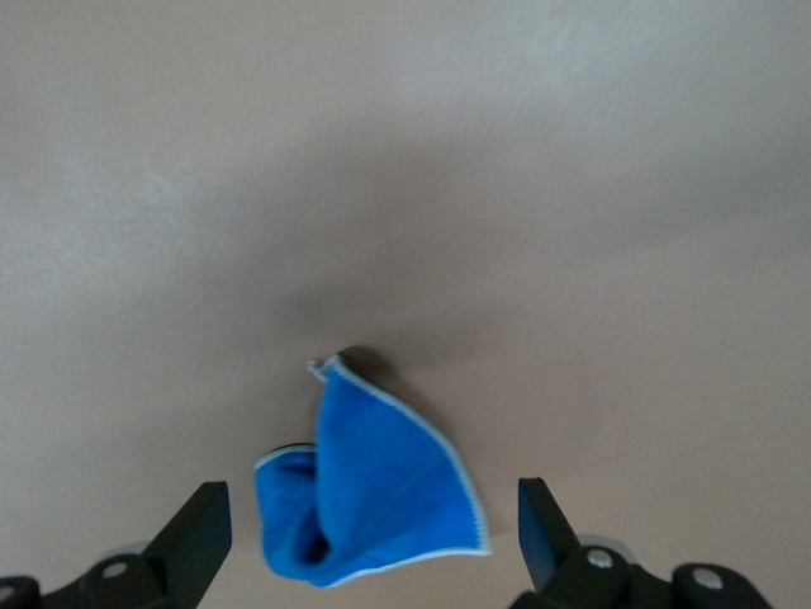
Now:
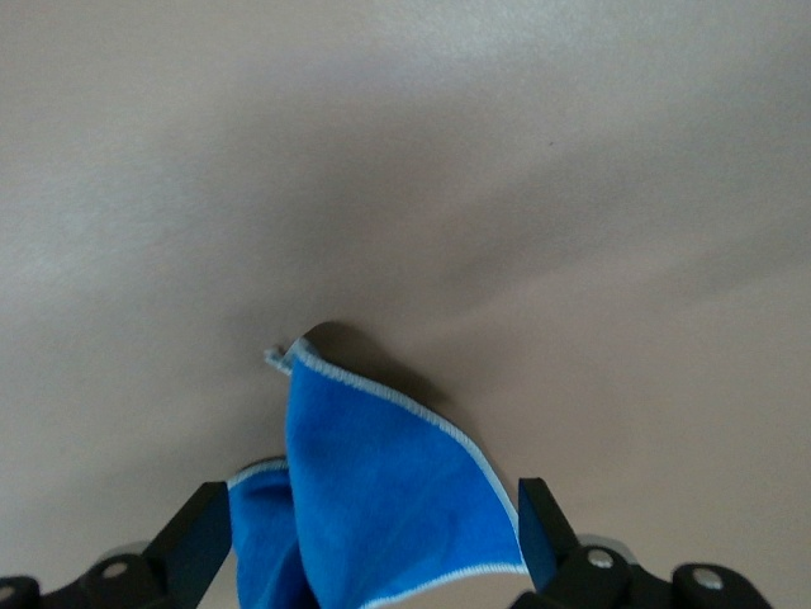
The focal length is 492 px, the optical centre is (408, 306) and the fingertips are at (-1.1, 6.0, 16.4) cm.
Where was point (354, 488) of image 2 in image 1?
[364, 465]
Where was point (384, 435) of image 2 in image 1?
[389, 431]
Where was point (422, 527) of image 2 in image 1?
[408, 507]
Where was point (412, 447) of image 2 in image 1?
[408, 442]
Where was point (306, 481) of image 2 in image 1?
[329, 456]
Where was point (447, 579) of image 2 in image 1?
[421, 558]
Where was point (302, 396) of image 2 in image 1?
[333, 396]
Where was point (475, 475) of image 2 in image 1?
[452, 473]
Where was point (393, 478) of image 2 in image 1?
[391, 462]
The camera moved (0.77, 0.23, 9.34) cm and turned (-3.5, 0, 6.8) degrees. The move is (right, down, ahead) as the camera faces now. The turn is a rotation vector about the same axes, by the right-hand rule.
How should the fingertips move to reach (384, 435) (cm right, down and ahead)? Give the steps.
Same point in image 1: (389, 431)
Lens distortion: small
Without the rotation = (389, 431) rotated by (3.5, 0, -6.8) degrees = (402, 401)
Disparity in y = 401 - 435 = -34 px
Pixels from centre = 401 - 306 = 95 px
Depth = (focal length * move down - pixels from centre * move ahead) / disparity = (492 * 0.23 - 95 * 9.34) / (-34) = (113.16 - 887.3) / (-34) = -774.14 / (-34) = 22.8 cm
Right of the camera = (x - centre x) * depth / focal length = (384 - 408) * 22.8 / 492 = -1.1 cm
Down from the camera = (y - centre y) * depth / focal length = (435 - 306) * 22.8 / 492 = 6.0 cm
From the fingertips = (right, down, depth) - fingertips = (-1.1, 6.0, 22.8) - (-1.1, 6.0, 16.4) = (0.0, 0.0, 6.4) cm
Would the fingertips close on that exact spot? no
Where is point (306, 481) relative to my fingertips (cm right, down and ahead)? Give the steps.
Same point in image 1: (329, 456)
Lens distortion: small
Without the rotation = (329, 456) rotated by (3.5, 0, -6.8) degrees = (347, 432)
Disparity in y = 432 - 481 = -49 px
Pixels from centre = 432 - 306 = 126 px
Depth = (focal length * move down - pixels from centre * move ahead) / disparity = (492 * 0.23 - 126 * 9.34) / (-49) = (113.16 - 1176.84) / (-49) = -1063.68 / (-49) = 21.7 cm
Right of the camera = (x - centre x) * depth / focal length = (306 - 408) * 21.7 / 492 = -4.5 cm
Down from the camera = (y - centre y) * depth / focal length = (481 - 306) * 21.7 / 492 = 7.7 cm
From the fingertips = (right, down, depth) - fingertips = (-4.5, 7.7, 21.7) - (-1.1, 6.0, 16.4) = (-3.4, 1.7, 5.3) cm
Would the fingertips close on that exact spot? no
